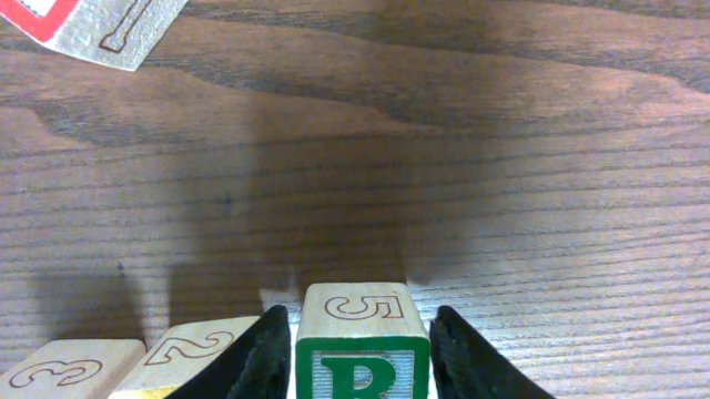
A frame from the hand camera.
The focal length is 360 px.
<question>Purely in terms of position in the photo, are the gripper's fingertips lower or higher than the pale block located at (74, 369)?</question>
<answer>higher</answer>
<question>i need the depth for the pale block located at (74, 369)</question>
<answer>3.7 inches</answer>
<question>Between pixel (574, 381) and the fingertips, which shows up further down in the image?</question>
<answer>pixel (574, 381)</answer>
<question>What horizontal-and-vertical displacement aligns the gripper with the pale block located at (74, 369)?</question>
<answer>left 2.9 inches / down 0.4 inches</answer>
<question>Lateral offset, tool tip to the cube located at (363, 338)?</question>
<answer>right 0.1 inches</answer>
